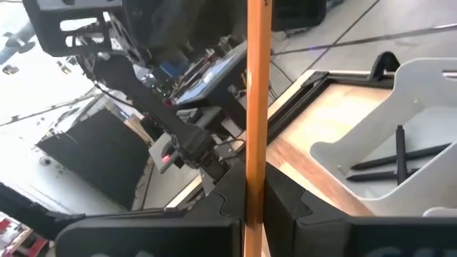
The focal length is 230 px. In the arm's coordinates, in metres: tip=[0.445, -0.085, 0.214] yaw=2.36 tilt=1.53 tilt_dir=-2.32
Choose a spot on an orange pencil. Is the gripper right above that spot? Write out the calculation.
Orange pencil: pixel (255, 107)
Going straight down, the gripper lands: below the picture
Offset right in the picture ≈ 0.021 m
Offset up in the picture ≈ -0.016 m (measured parallel to the ground, though from here the point appears above the landing spot)
Picture right, in the arm's axes = (cos(yaw), sin(yaw)) = (cos(2.36), sin(2.36)) = (-0.710, 0.704)
Picture up, in the arm's axes = (-sin(yaw), cos(yaw)) = (-0.704, -0.710)
Move = offset right · picture right + offset up · picture up = 0.021 · (-0.710, 0.704) + (-0.016) · (-0.704, -0.710) = (-0.004, 0.026) m
New position = tip + move = (0.445, -0.085) + (-0.004, 0.026) = (0.441, -0.059) m
Length of the move = √((-0.004)² + 0.026²) = 0.026 m
Lined up (within 0.02 m)? 0.026 ≥ 0.02, so no
